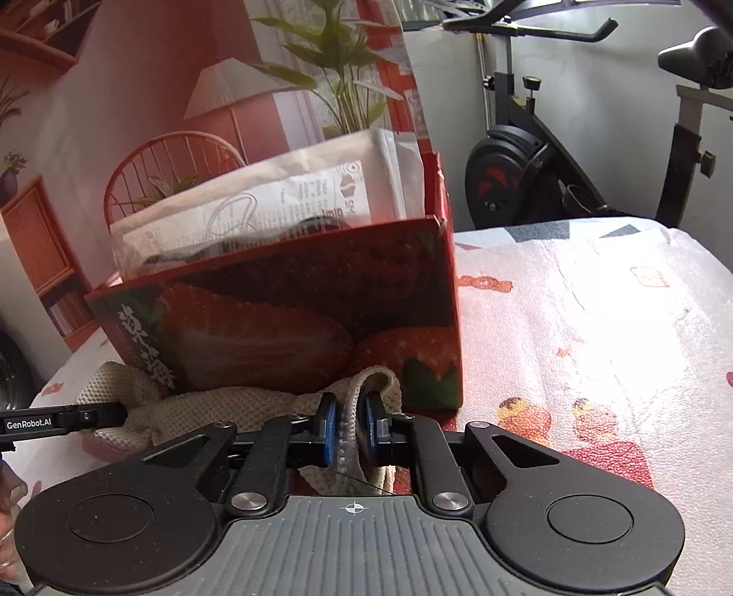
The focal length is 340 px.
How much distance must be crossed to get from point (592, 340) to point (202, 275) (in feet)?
0.95

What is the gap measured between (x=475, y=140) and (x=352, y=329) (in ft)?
4.49

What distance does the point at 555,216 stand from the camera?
84.2 cm

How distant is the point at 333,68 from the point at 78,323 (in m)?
1.02

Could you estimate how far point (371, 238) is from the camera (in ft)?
0.52

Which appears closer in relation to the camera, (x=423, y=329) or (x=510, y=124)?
(x=423, y=329)

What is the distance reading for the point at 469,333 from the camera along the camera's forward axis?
27.8 cm

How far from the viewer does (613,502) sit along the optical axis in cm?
4.5

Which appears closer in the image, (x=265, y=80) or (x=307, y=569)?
(x=307, y=569)

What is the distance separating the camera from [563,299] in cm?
27.7

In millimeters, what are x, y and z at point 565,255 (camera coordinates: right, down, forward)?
(252, -76, 339)

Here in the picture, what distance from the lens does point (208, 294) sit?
204 millimetres

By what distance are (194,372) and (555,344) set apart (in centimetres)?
29.2

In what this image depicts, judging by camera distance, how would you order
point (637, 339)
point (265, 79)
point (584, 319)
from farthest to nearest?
point (265, 79), point (584, 319), point (637, 339)

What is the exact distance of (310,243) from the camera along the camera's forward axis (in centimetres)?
16.8

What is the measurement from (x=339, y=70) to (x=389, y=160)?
30.31 inches

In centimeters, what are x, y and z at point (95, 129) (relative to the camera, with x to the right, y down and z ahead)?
(-65.0, -48.8, 59.2)

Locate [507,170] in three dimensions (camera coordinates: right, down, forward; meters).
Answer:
(0.502, -0.477, 0.934)

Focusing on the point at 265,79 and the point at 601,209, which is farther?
the point at 265,79

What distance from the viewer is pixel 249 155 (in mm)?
768

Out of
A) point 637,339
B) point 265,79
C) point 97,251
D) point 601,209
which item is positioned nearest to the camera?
point 637,339

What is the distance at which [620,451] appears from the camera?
145mm

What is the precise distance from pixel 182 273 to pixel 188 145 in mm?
713
